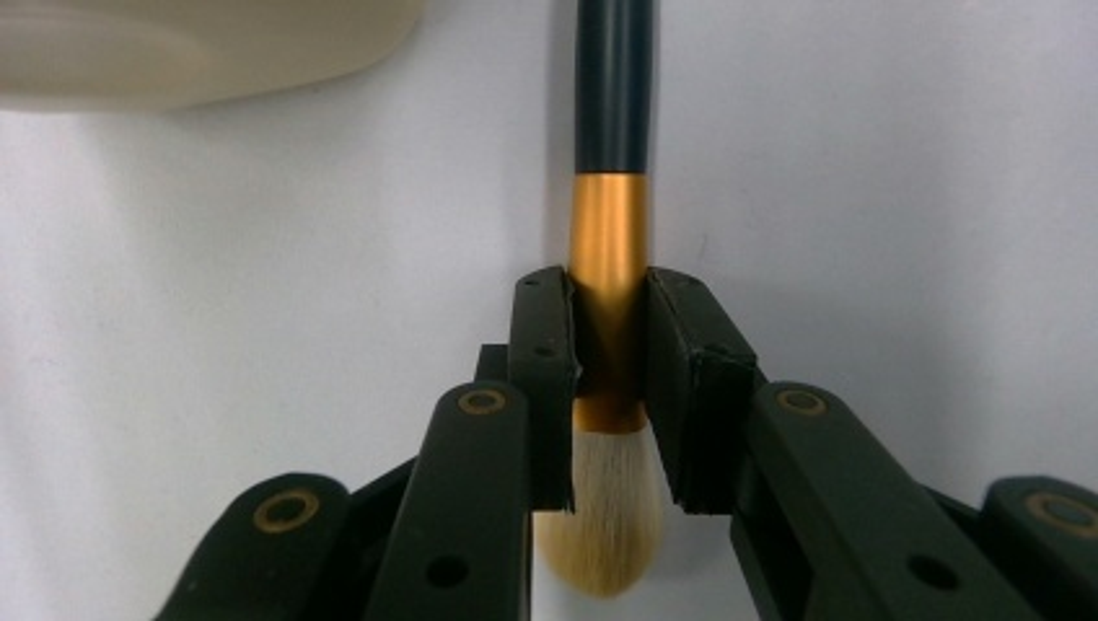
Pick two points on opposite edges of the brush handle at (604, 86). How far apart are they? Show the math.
Real size ≈ 1.1 cm
Opposite edges: (576, 86), (648, 86)
Apparent size = 648 - 576 = 72 px
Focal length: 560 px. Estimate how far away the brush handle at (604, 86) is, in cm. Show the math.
Depth = focal length · real size / apparent size = 560 · 1.1 / 72 = 8.6 cm
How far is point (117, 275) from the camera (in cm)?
11.9
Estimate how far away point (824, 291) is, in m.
0.11
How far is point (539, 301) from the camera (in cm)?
8.7
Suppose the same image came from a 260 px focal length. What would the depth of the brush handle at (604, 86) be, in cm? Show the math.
Depth = focal length · real size / apparent size = 260 · 1.1 / 72 = 4.0 cm
